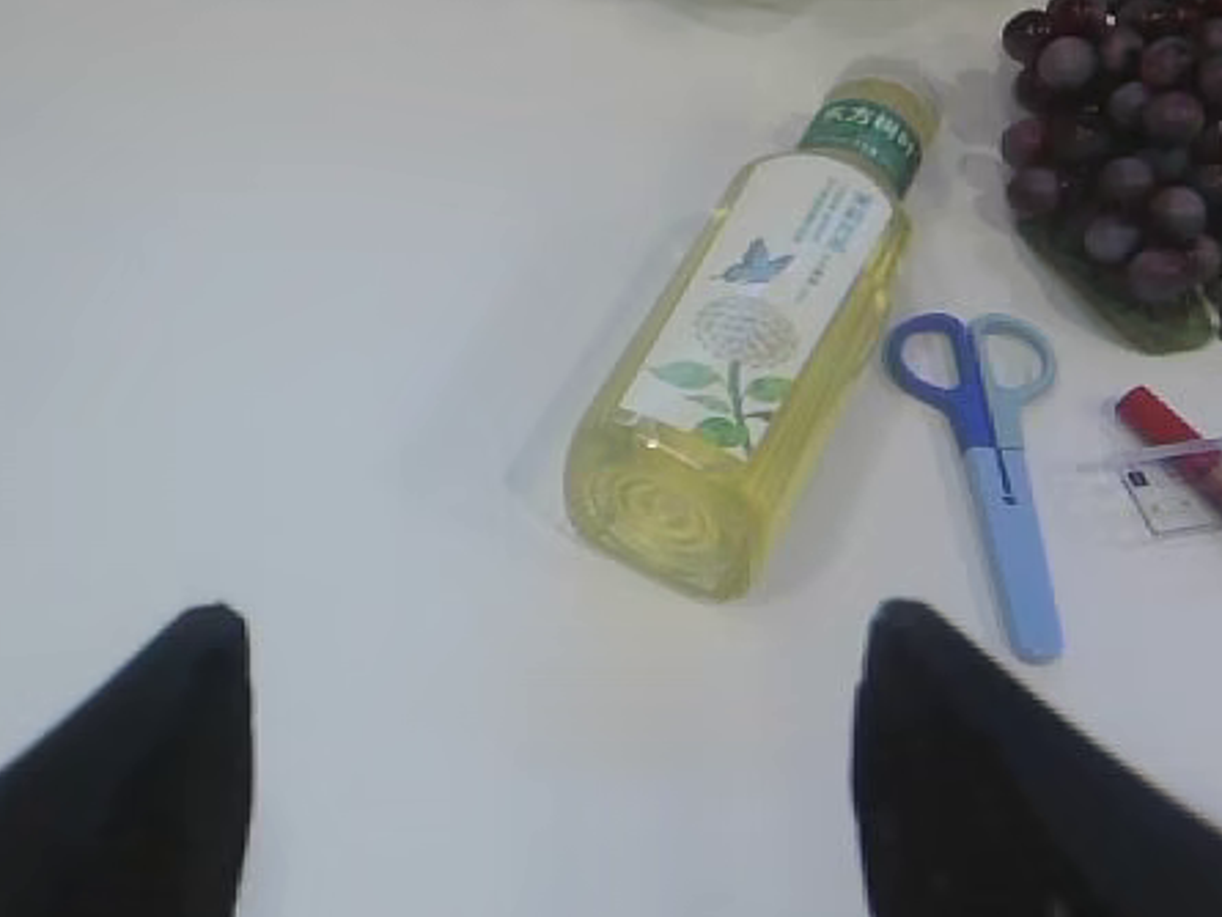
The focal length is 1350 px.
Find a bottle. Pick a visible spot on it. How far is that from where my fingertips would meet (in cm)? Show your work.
Where the fingertips would meet: at (553, 695), depth ≈ 12.0 cm
Bottle: at (753, 355), depth ≈ 36.9 cm
Forward = object depth - fingertip depth = 36.9 - 12.0 = 24.9 cm
Right of the fingertips ≈ 5.9 cm
Down from the fingertips ≈ -2.7 cm
Total distance = √(forward² + right² + down²) = √(24.9² + 5.9² + (-2.7)²) = 25.7 cm
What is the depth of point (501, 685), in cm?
37.2
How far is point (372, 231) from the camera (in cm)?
47.4
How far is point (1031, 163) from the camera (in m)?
0.48
